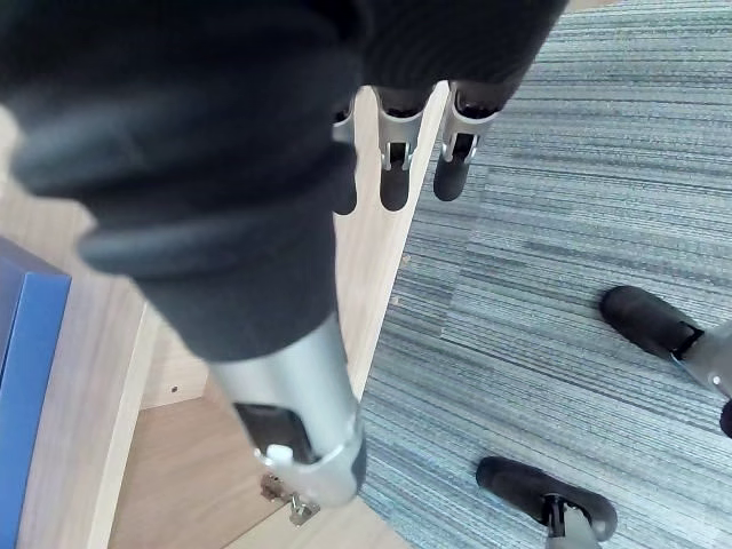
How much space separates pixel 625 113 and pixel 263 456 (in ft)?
2.238

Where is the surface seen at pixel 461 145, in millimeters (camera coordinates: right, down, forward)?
(45, -60, 147)

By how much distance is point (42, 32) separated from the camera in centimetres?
3.3

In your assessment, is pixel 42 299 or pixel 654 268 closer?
pixel 42 299

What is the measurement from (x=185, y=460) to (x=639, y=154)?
0.833 meters

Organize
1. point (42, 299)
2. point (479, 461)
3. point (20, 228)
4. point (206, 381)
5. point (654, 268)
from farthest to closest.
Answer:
point (206, 381)
point (479, 461)
point (654, 268)
point (20, 228)
point (42, 299)

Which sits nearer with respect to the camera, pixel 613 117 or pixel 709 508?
pixel 709 508

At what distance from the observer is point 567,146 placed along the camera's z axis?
551 millimetres

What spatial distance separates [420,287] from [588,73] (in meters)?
0.431

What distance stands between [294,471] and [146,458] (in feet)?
1.965

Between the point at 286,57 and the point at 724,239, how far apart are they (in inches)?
25.56

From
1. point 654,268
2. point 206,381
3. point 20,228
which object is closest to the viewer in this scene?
point 20,228

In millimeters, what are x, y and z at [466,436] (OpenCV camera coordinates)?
(188, 253, 590)

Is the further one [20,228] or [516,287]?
[516,287]

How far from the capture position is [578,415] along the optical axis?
1.691 ft

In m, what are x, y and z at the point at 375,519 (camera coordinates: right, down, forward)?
(0.034, 0.390, 0.582)

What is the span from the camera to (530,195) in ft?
1.876

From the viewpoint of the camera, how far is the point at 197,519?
17.86 inches

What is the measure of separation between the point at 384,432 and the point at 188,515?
346 mm

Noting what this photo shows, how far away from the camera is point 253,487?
54.5cm

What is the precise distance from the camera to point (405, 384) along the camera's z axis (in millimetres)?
651

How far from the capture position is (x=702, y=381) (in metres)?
0.396

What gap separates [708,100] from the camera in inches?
18.38
